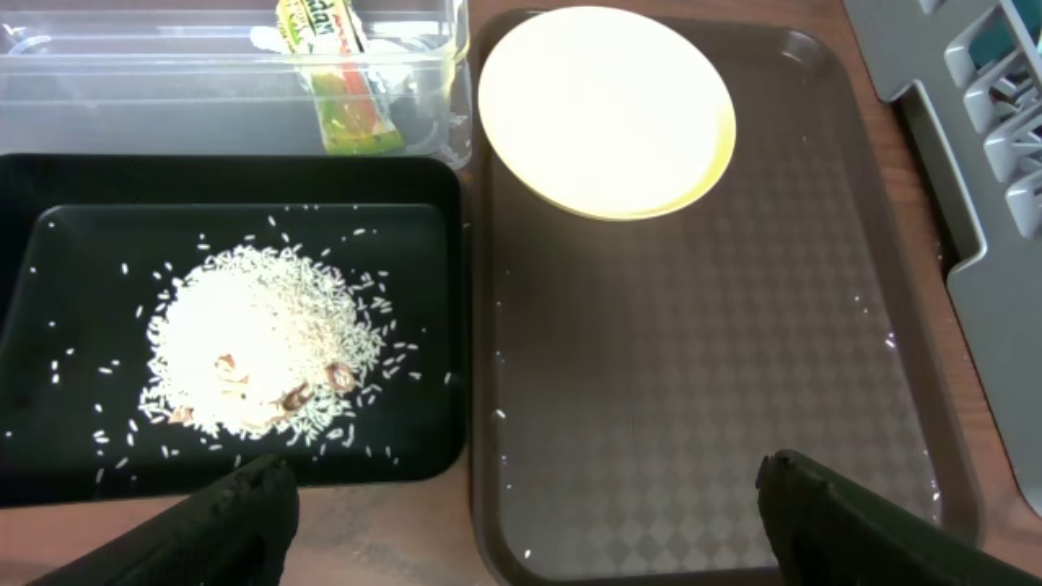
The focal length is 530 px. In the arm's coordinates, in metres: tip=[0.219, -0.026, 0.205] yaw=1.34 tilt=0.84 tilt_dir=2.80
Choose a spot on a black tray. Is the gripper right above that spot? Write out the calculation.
Black tray: at (100, 212)
Going straight down, the gripper lands at: (473, 497)
Gap right in the picture ≈ -0.240 m
Gap up in the picture ≈ 0.161 m
Picture right, in the arm's axes = (cos(yaw), sin(yaw)) = (cos(1.34), sin(1.34)) = (0.229, 0.973)
Picture up, in the arm's axes = (-sin(yaw), cos(yaw)) = (-0.973, 0.229)
Move = gap right · picture right + gap up · picture up = -0.240 · (0.229, 0.973) + 0.161 · (-0.973, 0.229) = (-0.212, -0.197) m
Target = tip + move = (0.219, -0.026) + (-0.212, -0.197) = (0.007, -0.223) m
Distance to move = √((-0.212)² + (-0.197)²) = 0.289 m
Lined up (within 0.02 m)? 0.289 ≥ 0.02, so no
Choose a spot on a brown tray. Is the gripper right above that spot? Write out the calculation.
Brown tray: at (686, 332)
Going straight down, the gripper lands at: (473, 497)
Gap right in the picture ≈ 0.132 m
Gap up in the picture ≈ 0.102 m
Picture right, in the arm's axes = (cos(yaw), sin(yaw)) = (cos(1.34), sin(1.34)) = (0.229, 0.973)
Picture up, in the arm's axes = (-sin(yaw), cos(yaw)) = (-0.973, 0.229)
Move = gap right · picture right + gap up · picture up = 0.132 · (0.229, 0.973) + 0.102 · (-0.973, 0.229) = (-0.069, 0.152) m
Target = tip + move = (0.219, -0.026) + (-0.069, 0.152) = (0.150, 0.126) m
Distance to move = √((-0.069)² + 0.152²) = 0.167 m
Lined up (within 0.02 m)? 0.167 ≥ 0.02, so no
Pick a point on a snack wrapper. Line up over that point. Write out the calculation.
Snack wrapper: at (319, 25)
Going straight down, the gripper lands at: (473, 497)
Gap right in the picture ≈ -0.109 m
Gap up in the picture ≈ 0.266 m
Picture right, in the arm's axes = (cos(yaw), sin(yaw)) = (cos(1.34), sin(1.34)) = (0.229, 0.973)
Picture up, in the arm's axes = (-sin(yaw), cos(yaw)) = (-0.973, 0.229)
Move = gap right · picture right + gap up · picture up = -0.109 · (0.229, 0.973) + 0.266 · (-0.973, 0.229) = (-0.284, -0.045) m
Target = tip + move = (0.219, -0.026) + (-0.284, -0.045) = (-0.065, -0.071) m
Distance to move = √((-0.284)² + (-0.045)²) = 0.288 m
Lined up already (within 0.02 m)? 0.288 ≥ 0.02, so no
